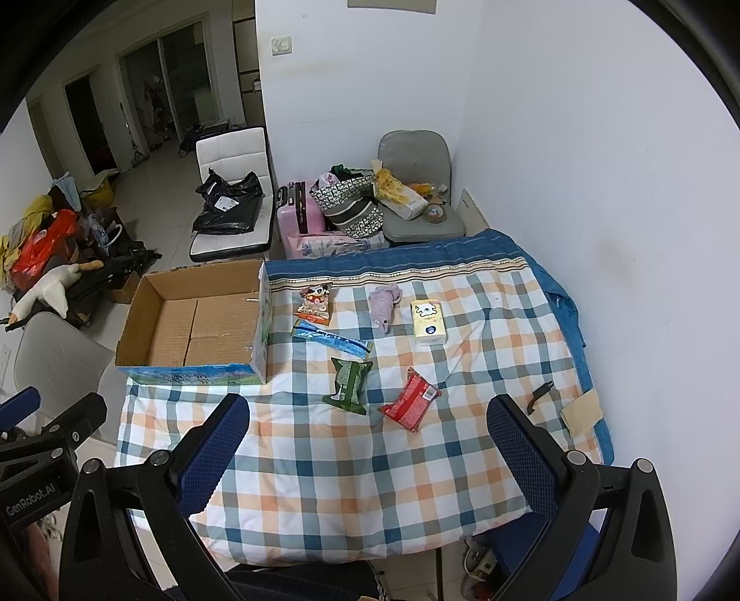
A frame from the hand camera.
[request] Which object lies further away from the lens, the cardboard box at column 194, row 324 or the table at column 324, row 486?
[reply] The cardboard box.
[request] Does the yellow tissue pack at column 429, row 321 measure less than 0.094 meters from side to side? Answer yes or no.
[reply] Yes.
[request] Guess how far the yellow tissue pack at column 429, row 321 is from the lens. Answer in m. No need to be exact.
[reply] 0.59 meters.
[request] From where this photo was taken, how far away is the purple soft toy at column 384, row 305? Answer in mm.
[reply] 638 millimeters.
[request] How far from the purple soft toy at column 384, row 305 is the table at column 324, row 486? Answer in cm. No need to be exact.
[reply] 40 centimeters.
